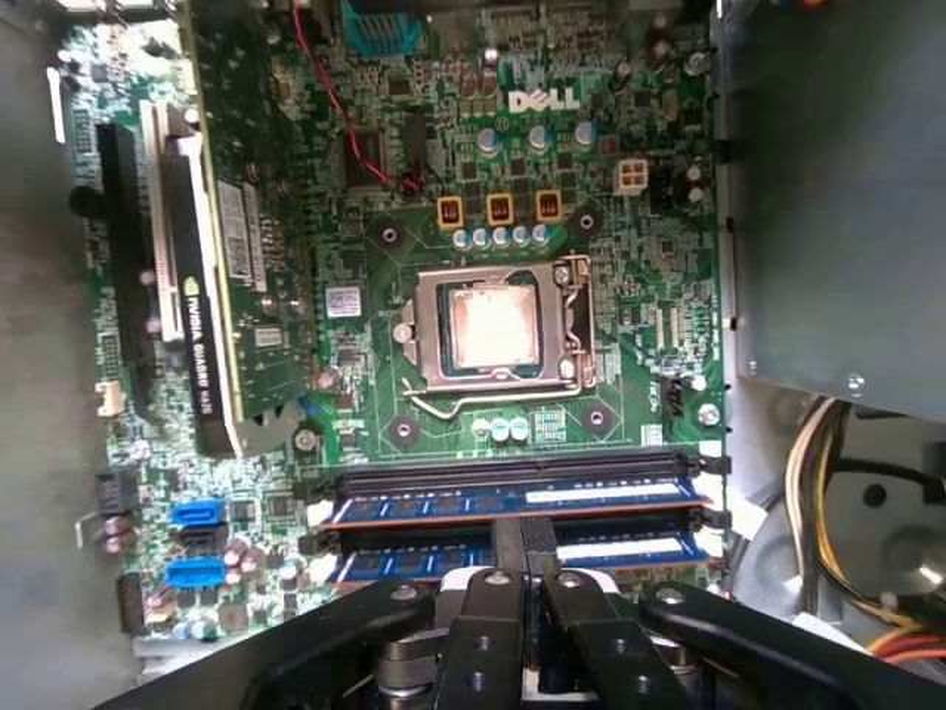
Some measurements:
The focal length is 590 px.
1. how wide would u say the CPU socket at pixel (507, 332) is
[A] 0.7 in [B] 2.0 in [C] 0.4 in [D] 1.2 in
[B] 2.0 in
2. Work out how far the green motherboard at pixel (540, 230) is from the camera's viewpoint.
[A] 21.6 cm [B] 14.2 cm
[A] 21.6 cm
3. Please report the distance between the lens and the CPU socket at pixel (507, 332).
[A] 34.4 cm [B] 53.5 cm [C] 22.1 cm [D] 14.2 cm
[C] 22.1 cm
